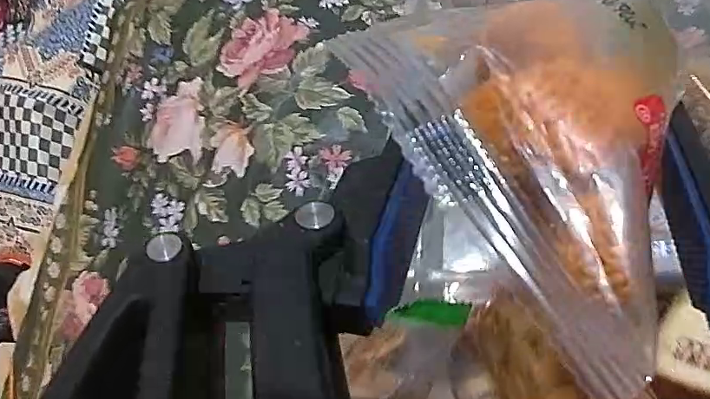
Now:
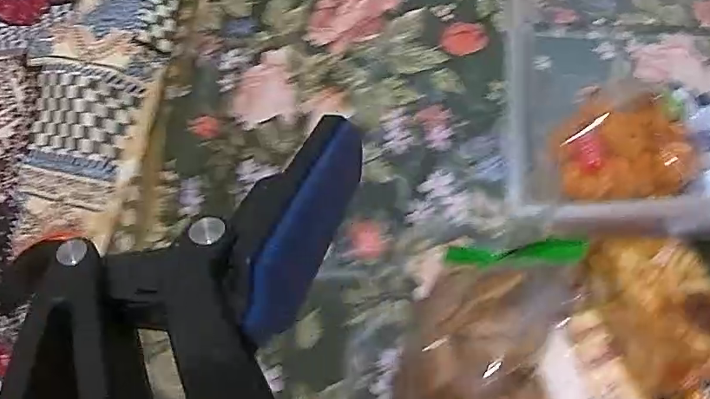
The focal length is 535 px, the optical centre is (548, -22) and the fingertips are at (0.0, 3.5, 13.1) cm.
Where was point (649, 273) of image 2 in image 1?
[543, 339]
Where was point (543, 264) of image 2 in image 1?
[425, 325]
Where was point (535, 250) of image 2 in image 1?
[419, 310]
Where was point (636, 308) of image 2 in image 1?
[528, 377]
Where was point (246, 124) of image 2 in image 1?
[161, 156]
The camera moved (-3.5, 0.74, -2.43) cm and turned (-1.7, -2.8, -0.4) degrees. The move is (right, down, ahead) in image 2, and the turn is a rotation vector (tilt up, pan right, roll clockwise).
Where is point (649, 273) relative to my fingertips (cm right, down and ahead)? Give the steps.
Match in image 1: (543, 339)
Lens distortion: too large to triangulate
Depth by eye ≈ 19.0 cm
Right of the camera ≈ 4.1 cm
Down from the camera ≈ 11.9 cm
From the fingertips = (right, down, depth) − fingertips = (4.1, 11.9, 19.0) − (0.0, 3.5, 13.1) = (4.1, 8.4, 5.9) cm
Would the fingertips close on that exact spot? no
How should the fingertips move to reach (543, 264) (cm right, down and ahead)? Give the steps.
Match in image 1: (425, 325)
Lens distortion: too large to triangulate
Depth by eye ≈ 19.7 cm
Right of the camera ≈ -0.2 cm
Down from the camera ≈ 11.7 cm
From the fingertips = (right, down, depth) − fingertips = (-0.2, 11.7, 19.7) − (0.0, 3.5, 13.1) = (-0.2, 8.2, 6.6) cm
Would the fingertips close on that exact spot? no
